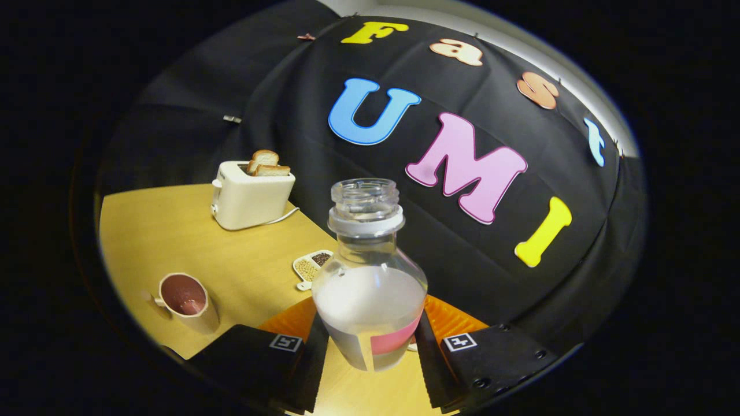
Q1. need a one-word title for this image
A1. Gripping

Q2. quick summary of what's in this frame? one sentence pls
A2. A gripper holds an open clear bottle of whitish liquid over a table with a toaster and a mug, in front of a black cloth with colorful letters on it.

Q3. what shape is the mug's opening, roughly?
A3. Round

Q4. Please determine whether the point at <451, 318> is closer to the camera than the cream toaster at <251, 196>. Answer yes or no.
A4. Yes

